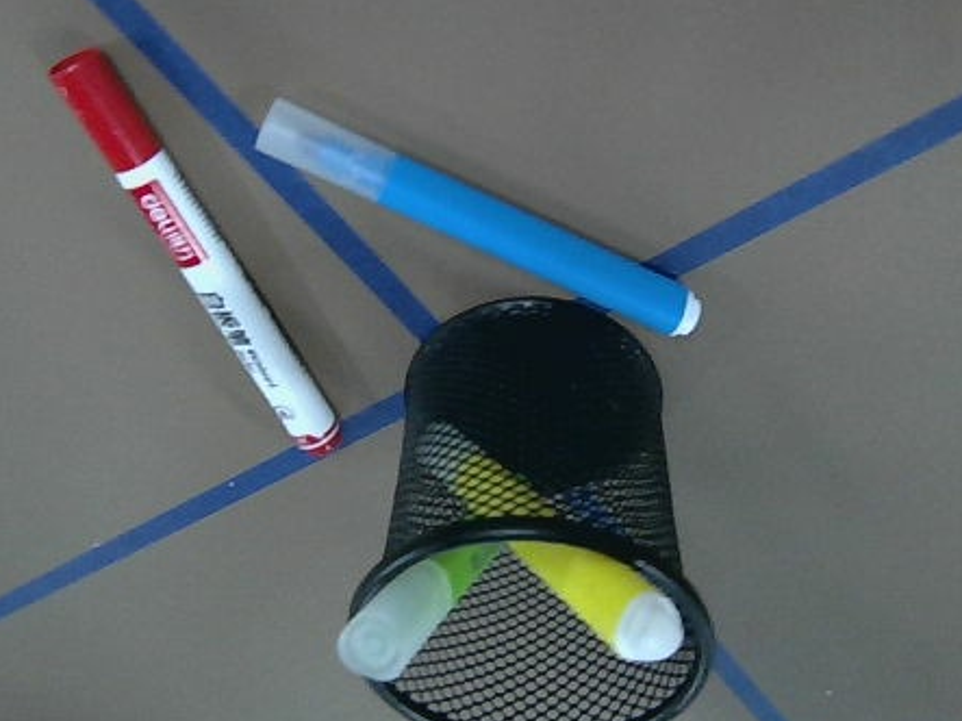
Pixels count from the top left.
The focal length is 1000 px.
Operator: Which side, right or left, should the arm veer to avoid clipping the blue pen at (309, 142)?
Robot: Right
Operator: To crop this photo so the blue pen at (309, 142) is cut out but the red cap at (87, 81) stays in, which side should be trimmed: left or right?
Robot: Right
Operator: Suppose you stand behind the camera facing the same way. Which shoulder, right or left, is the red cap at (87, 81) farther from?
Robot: Right
